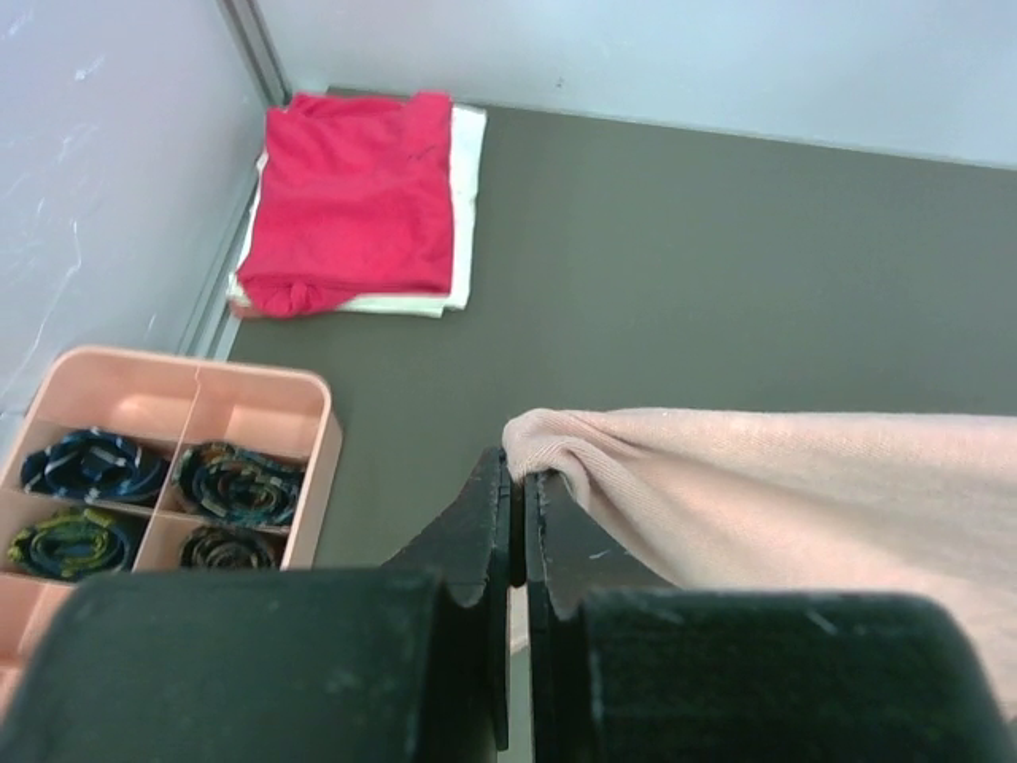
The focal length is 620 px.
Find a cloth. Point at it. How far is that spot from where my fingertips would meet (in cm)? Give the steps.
Where the fingertips would meet: pixel (520, 462), depth ≈ 14.9 cm
Cloth: pixel (355, 210), depth ≈ 59.8 cm
Ahead = object depth - fingertip depth = 59.8 - 14.9 = 44.9 cm
Right of the fingertips ≈ -15.7 cm
Down from the fingertips ≈ -18.5 cm
Straight-line distance = sqrt(ahead^2 + right^2 + down^2) = sqrt(44.9^2 + (-15.7)^2 + (-18.5)^2) = 51.0 cm
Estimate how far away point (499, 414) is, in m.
0.579
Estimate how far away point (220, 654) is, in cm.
3.2
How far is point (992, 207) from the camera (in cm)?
68.4
